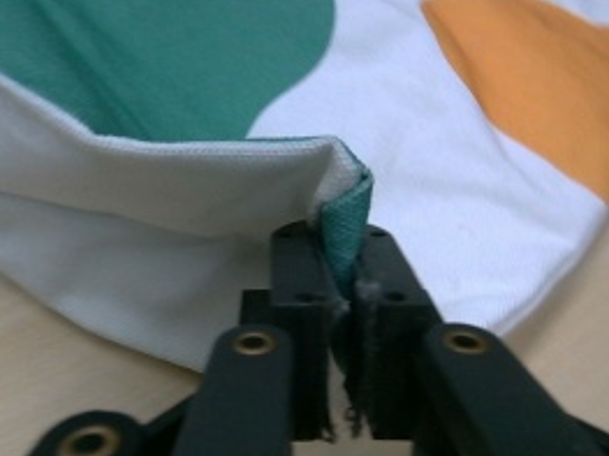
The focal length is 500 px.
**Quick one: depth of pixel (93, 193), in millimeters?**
112 mm

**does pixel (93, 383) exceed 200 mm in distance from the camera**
no

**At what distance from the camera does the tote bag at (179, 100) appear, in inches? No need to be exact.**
7 in

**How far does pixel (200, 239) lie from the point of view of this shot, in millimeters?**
129 mm

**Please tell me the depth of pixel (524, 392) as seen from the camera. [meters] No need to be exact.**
0.06 m

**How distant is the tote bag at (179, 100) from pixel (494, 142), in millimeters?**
121 mm

